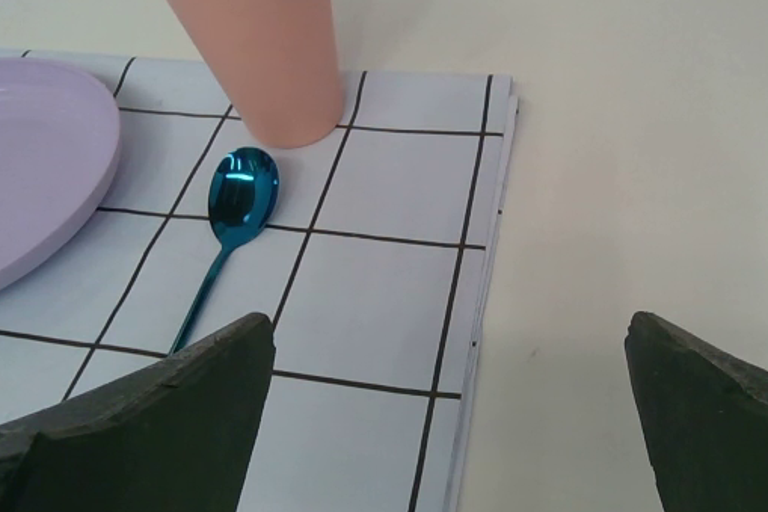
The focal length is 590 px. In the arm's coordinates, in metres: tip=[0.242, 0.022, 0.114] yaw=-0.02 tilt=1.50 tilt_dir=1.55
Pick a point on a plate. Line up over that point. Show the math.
Plate: pixel (44, 121)
Where the gripper would land: (468, 458)
Error right in the image ≈ -0.266 m
Error up in the image ≈ 0.213 m
Image right, in the arm's axes = (cos(yaw), sin(yaw)) = (cos(-0.02), sin(-0.02)) = (1.000, -0.020)
Image up, in the arm's axes = (-sin(yaw), cos(yaw)) = (0.020, 1.000)
Move = error right × image right + error up × image up = -0.266 × (1.000, -0.020) + 0.213 × (0.020, 1.000) = (-0.262, 0.218) m
Target = tip + move = (0.242, 0.022) + (-0.262, 0.218) = (-0.020, 0.240) m
Length of the move = √((-0.262)² + 0.218²) = 0.341 m
Lined up before the move (within 0.02 m)? 0.341 ≥ 0.02, so no
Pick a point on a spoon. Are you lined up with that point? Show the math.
Spoon: pixel (245, 185)
Where the gripper would land: (468, 458)
Error right in the image ≈ -0.113 m
Error up in the image ≈ 0.135 m
Image right, in the arm's axes = (cos(yaw), sin(yaw)) = (cos(-0.02), sin(-0.02)) = (1.000, -0.020)
Image up, in the arm's axes = (-sin(yaw), cos(yaw)) = (0.020, 1.000)
Move = error right × image right + error up × image up = -0.113 × (1.000, -0.020) + 0.135 × (0.020, 1.000) = (-0.110, 0.137) m
Target = tip + move = (0.242, 0.022) + (-0.110, 0.137) = (0.132, 0.159) m
Length of the move = √((-0.110)² + 0.137²) = 0.176 m
Lined up (within 0.02 m)? 0.176 ≥ 0.02, so no
